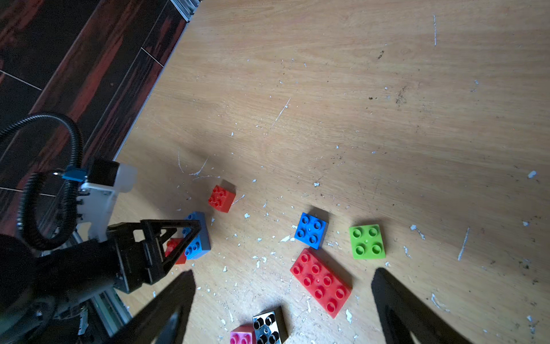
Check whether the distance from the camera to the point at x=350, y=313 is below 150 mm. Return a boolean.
false

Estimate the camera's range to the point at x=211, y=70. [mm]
Around 460 mm.

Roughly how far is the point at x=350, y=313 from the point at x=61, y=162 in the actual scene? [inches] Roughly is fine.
About 29 in apart.

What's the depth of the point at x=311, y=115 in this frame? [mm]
That's 306 mm.

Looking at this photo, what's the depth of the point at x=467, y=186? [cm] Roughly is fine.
I'd estimate 20 cm.

